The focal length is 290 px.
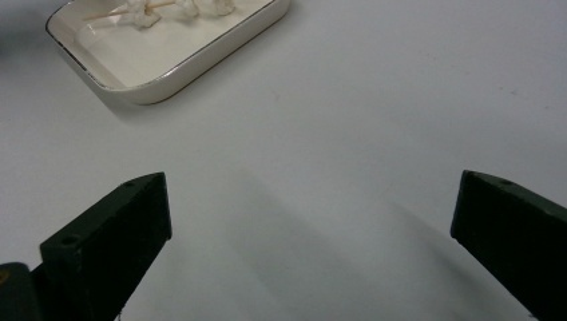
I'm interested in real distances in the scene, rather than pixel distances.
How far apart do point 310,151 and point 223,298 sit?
7.3 cm

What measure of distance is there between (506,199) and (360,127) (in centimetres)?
7.8

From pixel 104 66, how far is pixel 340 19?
16.6cm

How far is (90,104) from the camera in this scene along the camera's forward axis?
18.3cm

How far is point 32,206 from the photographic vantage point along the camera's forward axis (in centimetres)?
14.4

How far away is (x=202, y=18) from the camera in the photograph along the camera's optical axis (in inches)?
8.53

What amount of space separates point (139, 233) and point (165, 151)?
0.278ft

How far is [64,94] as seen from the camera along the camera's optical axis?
194 mm

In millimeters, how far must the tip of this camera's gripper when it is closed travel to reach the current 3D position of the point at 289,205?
18

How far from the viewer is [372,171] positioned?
12.7cm

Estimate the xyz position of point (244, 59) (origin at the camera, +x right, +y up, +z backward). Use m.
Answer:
(-0.025, 0.065, -0.186)

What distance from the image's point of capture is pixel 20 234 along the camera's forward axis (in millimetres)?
136

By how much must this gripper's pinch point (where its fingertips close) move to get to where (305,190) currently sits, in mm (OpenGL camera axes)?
(1, -7, -15)

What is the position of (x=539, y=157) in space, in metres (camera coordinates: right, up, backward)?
(0.107, 0.001, -0.120)

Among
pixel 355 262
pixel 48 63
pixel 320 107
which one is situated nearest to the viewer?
pixel 355 262

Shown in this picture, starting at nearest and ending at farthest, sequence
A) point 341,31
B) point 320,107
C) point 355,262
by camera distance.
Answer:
point 355,262 < point 320,107 < point 341,31

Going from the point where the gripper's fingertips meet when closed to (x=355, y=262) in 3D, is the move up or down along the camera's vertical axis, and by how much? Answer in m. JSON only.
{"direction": "down", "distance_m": 0.031}

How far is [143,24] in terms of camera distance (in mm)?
224

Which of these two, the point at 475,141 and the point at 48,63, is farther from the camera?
the point at 48,63

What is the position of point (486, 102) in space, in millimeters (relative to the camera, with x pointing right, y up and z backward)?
(99, 28, -140)

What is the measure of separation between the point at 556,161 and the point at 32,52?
0.344m

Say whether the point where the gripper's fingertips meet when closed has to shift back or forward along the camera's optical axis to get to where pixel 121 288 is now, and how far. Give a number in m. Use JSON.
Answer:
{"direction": "back", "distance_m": 0.047}

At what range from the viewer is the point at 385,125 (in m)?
0.140

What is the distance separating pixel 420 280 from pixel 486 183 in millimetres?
44

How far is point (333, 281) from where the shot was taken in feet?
0.344

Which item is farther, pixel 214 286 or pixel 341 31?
pixel 341 31

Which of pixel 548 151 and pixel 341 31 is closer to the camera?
pixel 548 151
